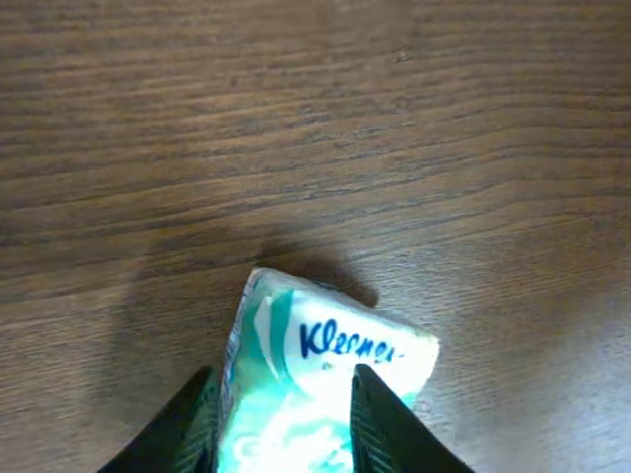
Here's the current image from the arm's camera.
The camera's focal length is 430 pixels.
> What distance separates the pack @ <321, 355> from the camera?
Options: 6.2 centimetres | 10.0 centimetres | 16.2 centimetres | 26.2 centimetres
10.0 centimetres
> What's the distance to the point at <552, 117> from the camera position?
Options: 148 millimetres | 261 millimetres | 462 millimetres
148 millimetres
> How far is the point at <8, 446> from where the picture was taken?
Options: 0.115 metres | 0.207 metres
0.115 metres
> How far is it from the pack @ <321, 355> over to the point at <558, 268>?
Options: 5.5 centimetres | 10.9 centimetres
10.9 centimetres
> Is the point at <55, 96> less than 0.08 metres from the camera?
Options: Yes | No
No
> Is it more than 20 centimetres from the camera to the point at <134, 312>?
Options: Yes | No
No
